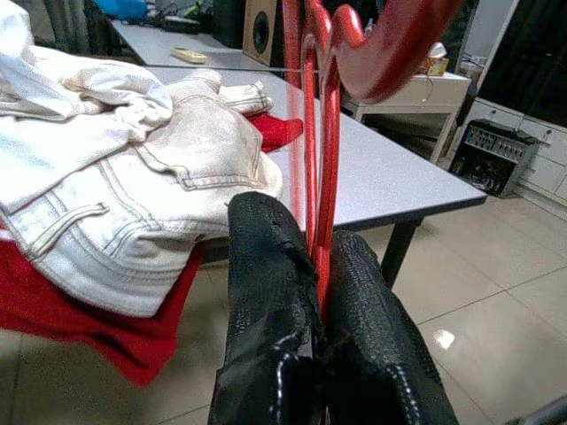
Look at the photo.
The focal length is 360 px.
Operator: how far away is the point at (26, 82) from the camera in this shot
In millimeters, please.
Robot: 280 mm.
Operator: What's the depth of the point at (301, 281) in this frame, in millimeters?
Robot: 64 mm.
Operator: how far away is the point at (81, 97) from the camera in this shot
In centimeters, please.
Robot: 35.5 cm.
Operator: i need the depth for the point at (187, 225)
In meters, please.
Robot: 0.263 m.
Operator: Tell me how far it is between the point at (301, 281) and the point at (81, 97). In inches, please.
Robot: 14.8 in.
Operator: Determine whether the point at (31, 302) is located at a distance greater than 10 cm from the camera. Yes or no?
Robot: Yes.
